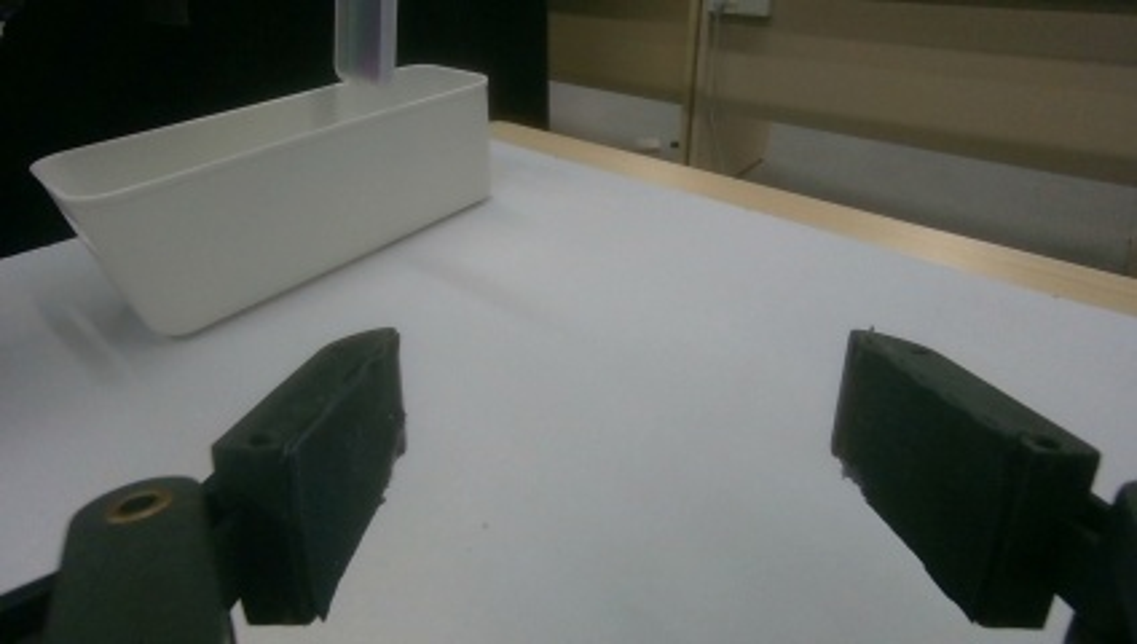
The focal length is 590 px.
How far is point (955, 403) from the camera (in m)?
0.07
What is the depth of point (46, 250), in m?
0.45
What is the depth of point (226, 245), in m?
0.34
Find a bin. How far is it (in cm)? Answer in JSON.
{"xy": [269, 213], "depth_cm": 34.8}
